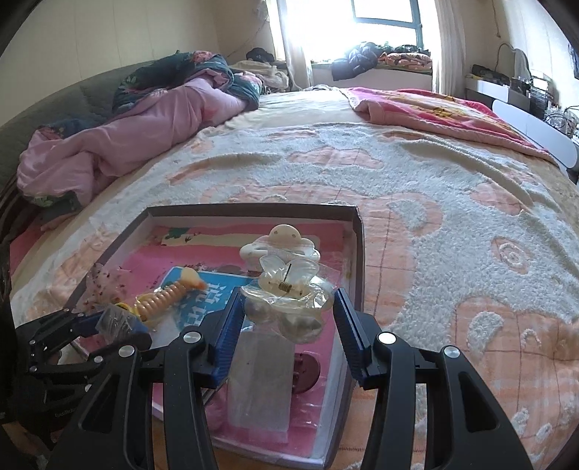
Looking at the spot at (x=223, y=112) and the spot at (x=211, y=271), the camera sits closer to the spot at (x=211, y=271).
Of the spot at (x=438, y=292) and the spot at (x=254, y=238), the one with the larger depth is the spot at (x=254, y=238).
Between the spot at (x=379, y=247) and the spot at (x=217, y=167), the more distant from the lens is the spot at (x=217, y=167).
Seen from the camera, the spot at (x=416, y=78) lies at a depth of 178.0 centimetres.
